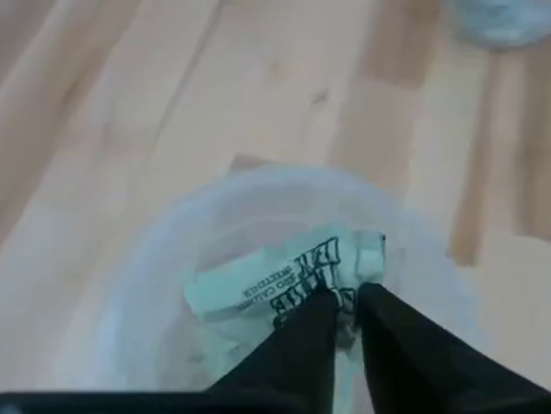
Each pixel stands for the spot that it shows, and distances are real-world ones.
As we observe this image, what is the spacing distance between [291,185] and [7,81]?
188 mm

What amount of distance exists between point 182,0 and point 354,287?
0.246m

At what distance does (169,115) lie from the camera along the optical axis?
0.250 meters

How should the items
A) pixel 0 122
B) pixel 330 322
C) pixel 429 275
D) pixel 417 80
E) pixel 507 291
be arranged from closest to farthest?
pixel 330 322, pixel 429 275, pixel 507 291, pixel 0 122, pixel 417 80

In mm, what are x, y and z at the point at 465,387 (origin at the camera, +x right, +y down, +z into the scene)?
(25, 24, 58)

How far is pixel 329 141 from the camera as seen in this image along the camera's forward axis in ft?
0.811

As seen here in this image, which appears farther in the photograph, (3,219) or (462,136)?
(462,136)

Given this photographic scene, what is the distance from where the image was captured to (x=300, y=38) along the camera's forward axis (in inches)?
10.88

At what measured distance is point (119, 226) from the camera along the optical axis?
224 millimetres

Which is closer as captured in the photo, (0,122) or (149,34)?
(0,122)

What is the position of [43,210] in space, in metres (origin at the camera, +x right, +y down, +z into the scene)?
(-0.110, 0.002, 0.225)

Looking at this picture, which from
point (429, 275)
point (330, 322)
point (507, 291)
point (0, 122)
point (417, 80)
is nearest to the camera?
point (330, 322)

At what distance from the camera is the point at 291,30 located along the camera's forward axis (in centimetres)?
27.9

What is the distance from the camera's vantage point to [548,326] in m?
0.211

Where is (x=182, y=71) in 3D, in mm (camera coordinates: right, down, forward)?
(-51, -75, 263)

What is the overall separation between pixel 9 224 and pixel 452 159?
0.225 meters

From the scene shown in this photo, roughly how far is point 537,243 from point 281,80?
164 millimetres

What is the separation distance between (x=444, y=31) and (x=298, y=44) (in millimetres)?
96

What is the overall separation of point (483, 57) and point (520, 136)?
59 millimetres

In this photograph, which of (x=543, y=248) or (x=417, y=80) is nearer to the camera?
(x=543, y=248)

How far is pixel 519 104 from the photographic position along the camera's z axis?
0.266m

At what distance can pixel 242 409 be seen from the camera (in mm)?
35

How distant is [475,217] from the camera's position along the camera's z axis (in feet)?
0.763
